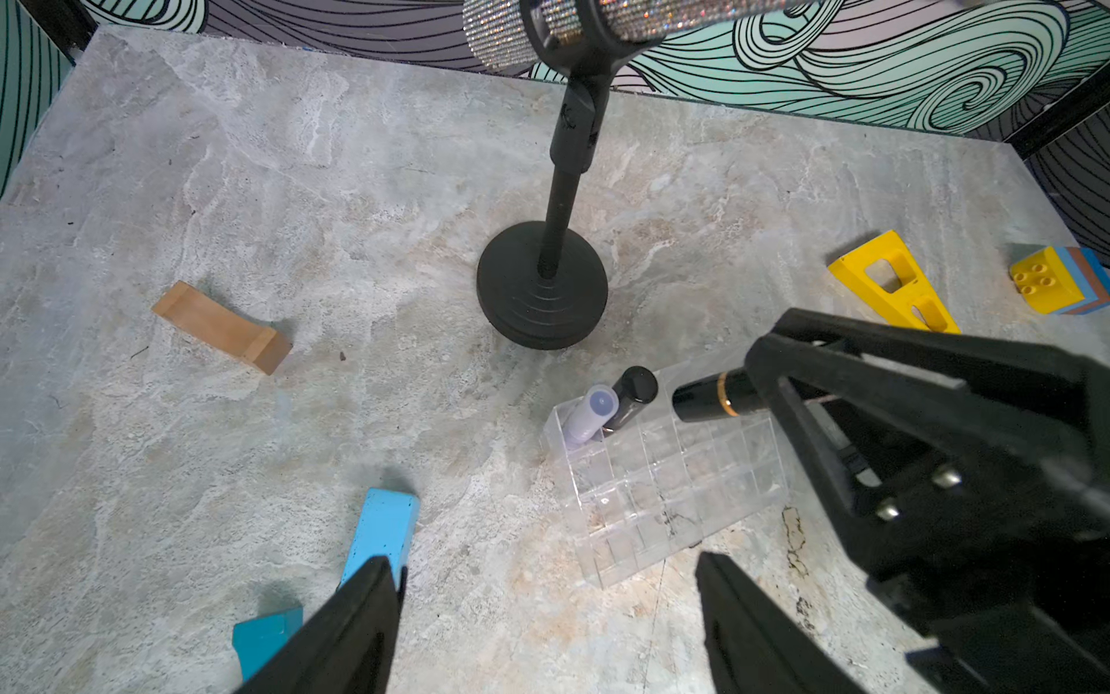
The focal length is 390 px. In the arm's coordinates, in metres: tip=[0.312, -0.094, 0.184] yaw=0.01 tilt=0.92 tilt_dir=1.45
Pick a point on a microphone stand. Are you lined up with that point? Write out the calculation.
Microphone stand: pixel (541, 301)
Going straight down, the gripper lands at: (503, 560)
Offset right in the image ≈ 0.021 m
Offset up in the image ≈ 0.174 m
Image right, in the arm's axes = (cos(yaw), sin(yaw)) = (cos(0.01), sin(0.01)) = (1.000, 0.010)
Image up, in the arm's axes = (-sin(yaw), cos(yaw)) = (-0.010, 1.000)
Move = offset right · image right + offset up · image up = 0.021 · (1.000, 0.010) + 0.174 · (-0.010, 1.000) = (0.019, 0.174) m
Goal = tip + move = (0.312, -0.094) + (0.019, 0.174) = (0.331, 0.080) m
Length of the move = √(0.019² + 0.174²) = 0.175 m
Lined up (within 0.02 m)? 0.175 ≥ 0.02, so no
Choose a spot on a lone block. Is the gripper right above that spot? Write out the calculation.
Lone block: pixel (221, 327)
Going straight down, the gripper lands at: (503, 560)
Offset right in the image ≈ -0.199 m
Offset up in the image ≈ 0.135 m
Image right, in the arm's axes = (cos(yaw), sin(yaw)) = (cos(0.01), sin(0.01)) = (1.000, 0.010)
Image up, in the arm's axes = (-sin(yaw), cos(yaw)) = (-0.010, 1.000)
Move = offset right · image right + offset up · image up = -0.199 · (1.000, 0.010) + 0.135 · (-0.010, 1.000) = (-0.200, 0.133) m
Goal = tip + move = (0.312, -0.094) + (-0.200, 0.133) = (0.112, 0.039) m
Length of the move = √((-0.200)² + 0.133²) = 0.240 m
Lined up (within 0.02 m)? 0.240 ≥ 0.02, so no
